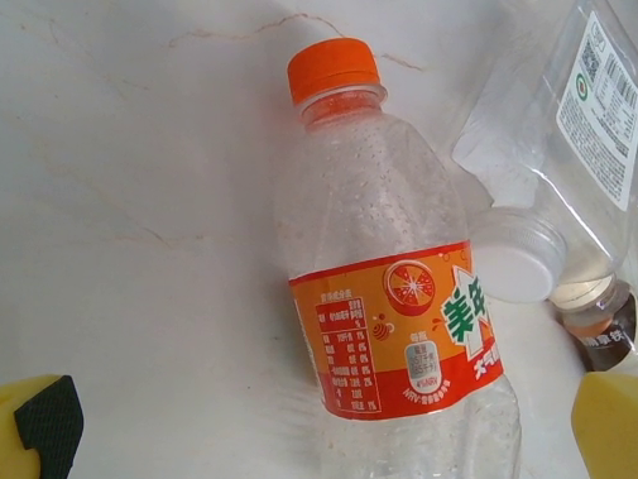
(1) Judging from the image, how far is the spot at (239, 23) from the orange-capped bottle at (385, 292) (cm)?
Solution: Approximately 11.4 centimeters.
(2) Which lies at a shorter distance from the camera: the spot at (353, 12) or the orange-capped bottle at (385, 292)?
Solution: The orange-capped bottle at (385, 292) is nearer the lens.
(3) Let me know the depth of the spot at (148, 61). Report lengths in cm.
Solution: The spot at (148, 61) sits about 15.5 centimeters away.
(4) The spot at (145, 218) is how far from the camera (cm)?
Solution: Estimated at 14.7 centimeters.
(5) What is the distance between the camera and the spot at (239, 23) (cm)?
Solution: Around 17.8 centimeters.
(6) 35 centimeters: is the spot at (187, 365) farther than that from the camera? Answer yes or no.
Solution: no
